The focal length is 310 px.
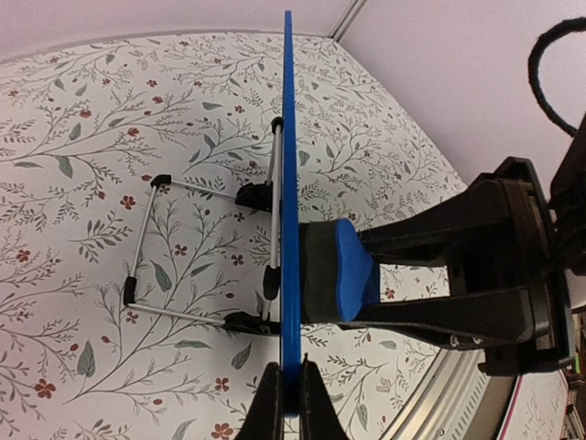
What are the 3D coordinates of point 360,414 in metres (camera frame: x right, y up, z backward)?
(0.078, -0.221, -0.294)

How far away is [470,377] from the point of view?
39.0cm

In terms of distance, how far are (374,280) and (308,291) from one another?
44 mm

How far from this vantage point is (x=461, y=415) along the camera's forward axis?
345 millimetres

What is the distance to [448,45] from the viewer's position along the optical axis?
65.0 cm

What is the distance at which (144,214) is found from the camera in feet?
1.010

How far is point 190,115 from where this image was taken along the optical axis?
40.9 centimetres

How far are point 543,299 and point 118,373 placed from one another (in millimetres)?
299

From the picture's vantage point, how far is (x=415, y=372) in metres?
0.354

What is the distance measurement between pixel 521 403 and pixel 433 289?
31.9 centimetres

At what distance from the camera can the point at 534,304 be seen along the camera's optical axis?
0.093 meters

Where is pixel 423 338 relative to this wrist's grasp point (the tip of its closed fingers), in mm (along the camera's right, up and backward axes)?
(64, -7, -40)

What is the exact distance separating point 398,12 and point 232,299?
0.841m

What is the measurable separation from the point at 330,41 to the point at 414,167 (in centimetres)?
45.9

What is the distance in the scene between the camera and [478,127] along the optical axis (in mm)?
677

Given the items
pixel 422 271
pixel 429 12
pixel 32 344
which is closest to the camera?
pixel 32 344

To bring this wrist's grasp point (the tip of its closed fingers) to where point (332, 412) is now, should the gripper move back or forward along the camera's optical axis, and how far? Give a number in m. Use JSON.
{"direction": "back", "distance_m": 0.029}

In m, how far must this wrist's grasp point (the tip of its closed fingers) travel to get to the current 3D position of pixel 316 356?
0.241

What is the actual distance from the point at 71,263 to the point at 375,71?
879 millimetres

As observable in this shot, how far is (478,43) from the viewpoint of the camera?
0.593 m

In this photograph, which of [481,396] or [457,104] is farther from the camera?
[457,104]

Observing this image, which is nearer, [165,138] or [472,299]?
[472,299]

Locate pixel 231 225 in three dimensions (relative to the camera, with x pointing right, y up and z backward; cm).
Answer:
(-6.7, -1.1, -35.1)

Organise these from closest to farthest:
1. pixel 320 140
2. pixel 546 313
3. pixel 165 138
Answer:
1. pixel 546 313
2. pixel 165 138
3. pixel 320 140

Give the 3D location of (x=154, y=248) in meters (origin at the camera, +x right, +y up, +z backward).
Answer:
(-0.138, -0.033, -0.295)

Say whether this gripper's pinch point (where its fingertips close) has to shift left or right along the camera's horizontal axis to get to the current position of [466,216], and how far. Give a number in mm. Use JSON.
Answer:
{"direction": "right", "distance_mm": 74}

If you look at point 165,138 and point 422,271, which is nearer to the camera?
point 165,138
